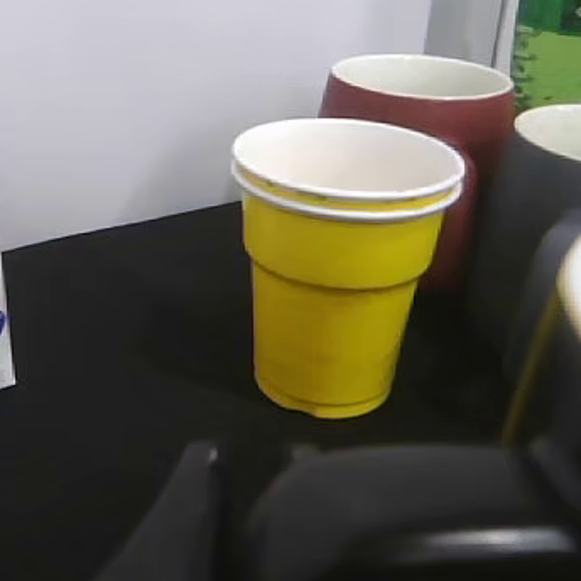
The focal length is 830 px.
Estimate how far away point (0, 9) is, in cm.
34.7
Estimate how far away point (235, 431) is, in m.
0.27
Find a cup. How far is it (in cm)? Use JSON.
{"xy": [345, 198], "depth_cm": 23.7}
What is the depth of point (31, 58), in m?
0.36
